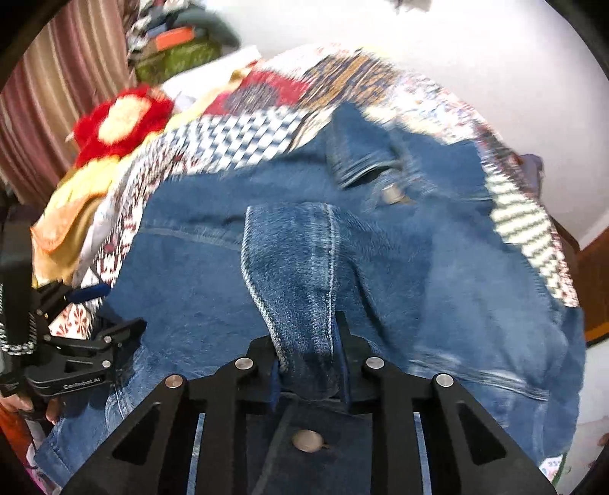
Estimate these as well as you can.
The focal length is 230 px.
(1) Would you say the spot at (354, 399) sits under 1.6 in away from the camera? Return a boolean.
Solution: false
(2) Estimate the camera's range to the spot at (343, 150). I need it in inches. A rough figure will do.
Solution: about 8 in
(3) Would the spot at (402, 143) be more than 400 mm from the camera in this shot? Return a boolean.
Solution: false
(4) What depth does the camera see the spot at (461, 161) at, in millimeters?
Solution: about 194 mm
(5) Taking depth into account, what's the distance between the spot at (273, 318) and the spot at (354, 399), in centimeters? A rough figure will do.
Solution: about 5 cm
